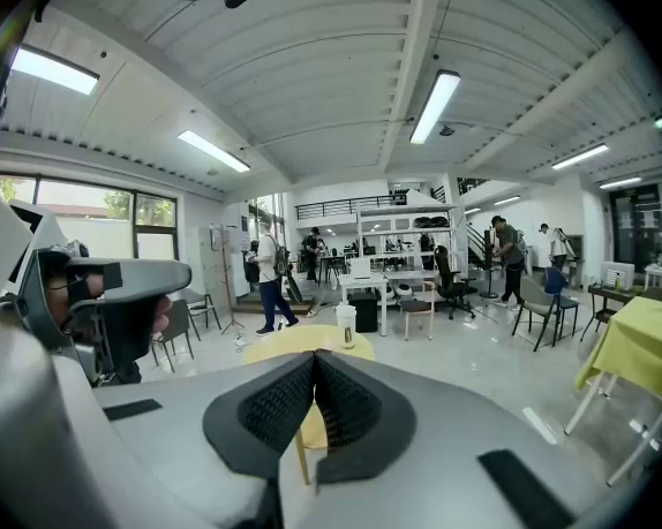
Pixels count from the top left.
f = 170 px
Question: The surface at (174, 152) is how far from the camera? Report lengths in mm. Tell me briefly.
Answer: The surface at (174, 152) has a depth from the camera of 1741 mm.

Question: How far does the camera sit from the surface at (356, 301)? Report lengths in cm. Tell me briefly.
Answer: The surface at (356, 301) sits 235.4 cm from the camera.

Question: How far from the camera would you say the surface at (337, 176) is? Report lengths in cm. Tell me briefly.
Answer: From the lens, the surface at (337, 176) is about 355.4 cm away.

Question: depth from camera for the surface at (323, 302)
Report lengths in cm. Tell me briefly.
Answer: Along the camera's viewing axis, the surface at (323, 302) is 393.7 cm out.

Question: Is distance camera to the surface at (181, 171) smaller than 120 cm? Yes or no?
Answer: No

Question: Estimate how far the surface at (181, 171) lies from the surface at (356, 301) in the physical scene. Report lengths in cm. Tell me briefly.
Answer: The Euclidean distance from the surface at (356, 301) to the surface at (181, 171) measures 377.9 cm.

